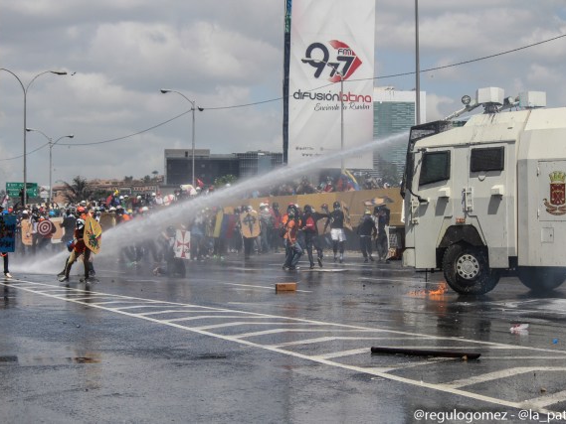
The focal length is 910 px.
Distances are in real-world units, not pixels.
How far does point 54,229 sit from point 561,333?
2523cm

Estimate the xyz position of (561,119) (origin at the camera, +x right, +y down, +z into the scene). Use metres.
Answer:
(4.96, -1.65, 16.25)

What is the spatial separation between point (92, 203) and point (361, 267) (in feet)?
34.2

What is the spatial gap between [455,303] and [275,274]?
933 centimetres

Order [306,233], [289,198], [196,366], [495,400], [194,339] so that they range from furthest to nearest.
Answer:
[289,198]
[306,233]
[194,339]
[196,366]
[495,400]

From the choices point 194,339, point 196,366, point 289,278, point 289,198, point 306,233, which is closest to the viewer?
point 196,366

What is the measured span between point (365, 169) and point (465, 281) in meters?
54.2

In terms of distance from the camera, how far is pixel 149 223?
2732 centimetres

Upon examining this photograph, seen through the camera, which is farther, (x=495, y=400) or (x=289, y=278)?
(x=289, y=278)

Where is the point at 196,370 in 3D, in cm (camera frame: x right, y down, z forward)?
(-87, 160, 914)

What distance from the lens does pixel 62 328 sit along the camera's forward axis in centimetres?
1255

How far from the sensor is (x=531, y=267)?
17268 mm

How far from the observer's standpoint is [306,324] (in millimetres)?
13003

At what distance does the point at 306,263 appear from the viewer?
31053mm

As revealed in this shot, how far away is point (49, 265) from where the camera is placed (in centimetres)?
2809

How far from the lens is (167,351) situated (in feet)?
34.4

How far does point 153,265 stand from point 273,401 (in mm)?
21473

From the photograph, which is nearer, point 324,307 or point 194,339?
point 194,339

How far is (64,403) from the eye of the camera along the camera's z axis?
7550 millimetres

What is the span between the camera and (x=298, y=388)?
321 inches

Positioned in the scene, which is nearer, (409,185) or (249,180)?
(409,185)

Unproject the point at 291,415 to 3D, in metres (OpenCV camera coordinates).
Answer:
(0.07, 1.59, 7.11)

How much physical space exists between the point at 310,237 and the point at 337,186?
1454 centimetres
